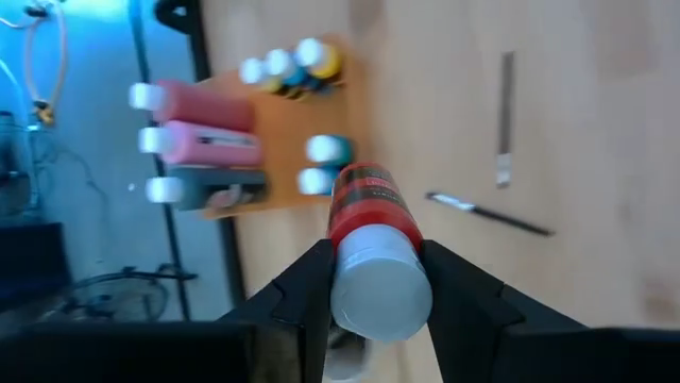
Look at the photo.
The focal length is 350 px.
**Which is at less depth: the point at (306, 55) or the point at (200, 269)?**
the point at (306, 55)

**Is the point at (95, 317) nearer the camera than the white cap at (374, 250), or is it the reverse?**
the white cap at (374, 250)

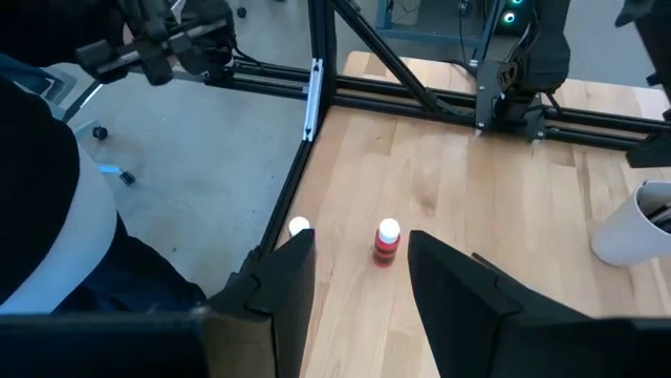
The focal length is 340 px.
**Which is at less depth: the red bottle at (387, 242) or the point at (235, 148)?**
the red bottle at (387, 242)

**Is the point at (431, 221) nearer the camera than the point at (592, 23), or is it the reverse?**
the point at (431, 221)

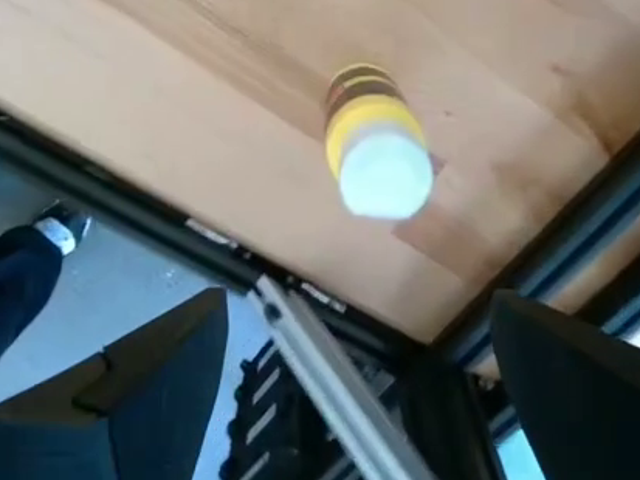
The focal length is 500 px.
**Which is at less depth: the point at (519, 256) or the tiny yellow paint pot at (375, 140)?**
the tiny yellow paint pot at (375, 140)

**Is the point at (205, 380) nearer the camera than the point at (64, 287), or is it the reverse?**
the point at (205, 380)

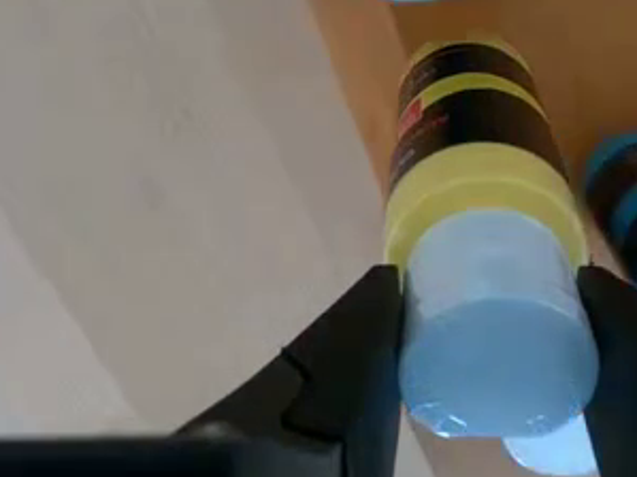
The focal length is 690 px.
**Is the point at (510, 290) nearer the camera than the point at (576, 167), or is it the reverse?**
the point at (510, 290)

